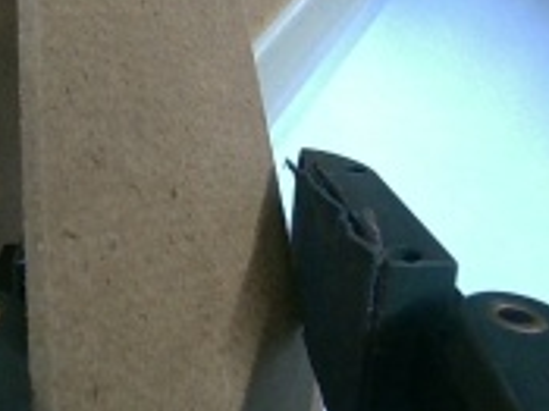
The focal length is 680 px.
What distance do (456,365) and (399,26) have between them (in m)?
0.20

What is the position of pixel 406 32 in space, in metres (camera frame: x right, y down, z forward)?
(0.046, -0.063, 0.258)

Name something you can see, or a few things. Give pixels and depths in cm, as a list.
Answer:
- strut (142, 199): 8.1 cm

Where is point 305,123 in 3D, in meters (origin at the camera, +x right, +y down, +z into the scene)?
(0.009, -0.026, 0.219)

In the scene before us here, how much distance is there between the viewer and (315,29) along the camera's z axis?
0.759ft

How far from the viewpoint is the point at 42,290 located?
6.8cm

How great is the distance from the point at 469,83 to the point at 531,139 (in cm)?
2.8

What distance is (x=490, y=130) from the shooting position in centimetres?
24.7

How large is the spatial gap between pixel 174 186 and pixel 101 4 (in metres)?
0.03

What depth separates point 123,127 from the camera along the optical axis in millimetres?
81

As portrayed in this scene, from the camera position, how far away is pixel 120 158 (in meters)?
0.08

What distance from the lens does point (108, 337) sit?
71 millimetres

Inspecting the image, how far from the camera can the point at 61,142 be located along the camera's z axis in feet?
0.24

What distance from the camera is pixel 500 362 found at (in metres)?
0.07

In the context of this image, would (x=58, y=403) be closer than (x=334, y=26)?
Yes

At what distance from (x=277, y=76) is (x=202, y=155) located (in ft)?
0.43

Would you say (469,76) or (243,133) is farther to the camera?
(469,76)

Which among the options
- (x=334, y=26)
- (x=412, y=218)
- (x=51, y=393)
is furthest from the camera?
(x=334, y=26)
